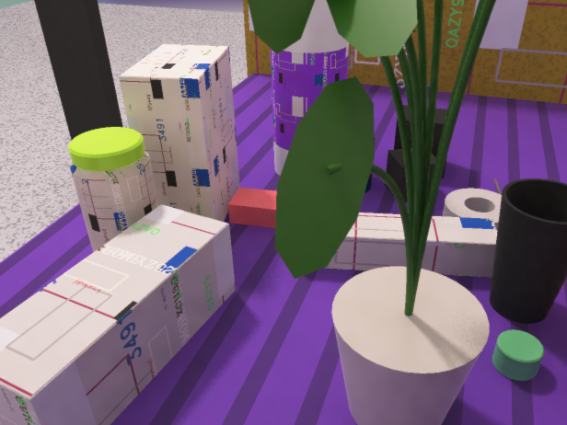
The box at (97, 335) lies at a distance from the cup at (538, 245) of about 30.8 centimeters.
Along the camera's viewing axis, pixel (89, 119) is 201.4 centimeters out.
In camera coordinates, the cylinder at (517, 355) has a depth of 36.3 centimeters.
The direct distance between the jar at (111, 181) and the cylinder at (517, 355) works out to 33.6 centimeters.
The camera is separated from the box at (97, 335) by 32.2 centimeters.
Looking through the camera, the jar at (111, 181) is about 42.4 centimeters away.
The cup at (538, 245) is at a depth of 37.3 centimeters.
